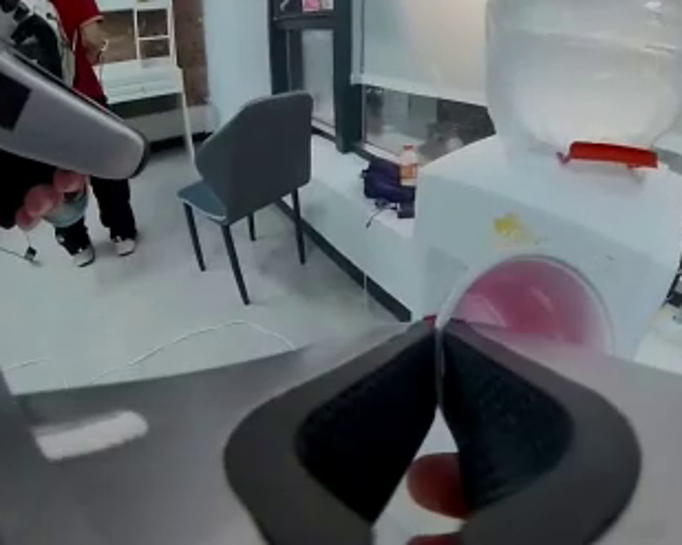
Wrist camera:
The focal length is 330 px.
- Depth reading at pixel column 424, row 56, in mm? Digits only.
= 1026
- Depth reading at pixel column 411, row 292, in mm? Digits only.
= 1140
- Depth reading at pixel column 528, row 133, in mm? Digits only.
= 296
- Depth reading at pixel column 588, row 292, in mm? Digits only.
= 107
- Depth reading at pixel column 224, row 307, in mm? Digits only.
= 1427
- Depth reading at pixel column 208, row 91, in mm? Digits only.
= 2741
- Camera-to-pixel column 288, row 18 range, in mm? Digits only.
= 1668
